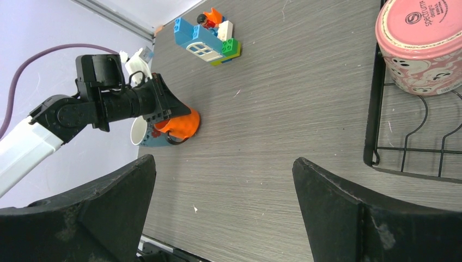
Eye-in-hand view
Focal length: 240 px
Prompt: How much farther forward along the tool axis is the orange mug at x=180, y=127 than the fingertips? I need it in millimetres. Use a full sentence.
Response: The approach-axis offset between the TCP and the orange mug at x=180, y=127 is 292 mm.

Prompt: Relative to the gripper, how far over to the left or right is the orange mug at x=180, y=127? I need it in millimetres. Use a full sentence.
Response: The horizontal offset in the image from the tool tip to the orange mug at x=180, y=127 is 109 mm to the left.

Prompt: what's the forward distance to the pink ceramic mug at x=419, y=24 from the fingertips along the tool axis
I need it in millimetres. Use a full sentence.
Response: In the pointing direction, the distance still to close between the jaws and the pink ceramic mug at x=419, y=24 is 135 mm.

Prompt: Give the horizontal offset in the image from the fingertips to the pink ceramic mug at x=419, y=24. I need it in millimetres. Use a full sentence.
Response: Centering the tool tip on the pink ceramic mug at x=419, y=24 calls for a sideways translation of 182 mm to the right.

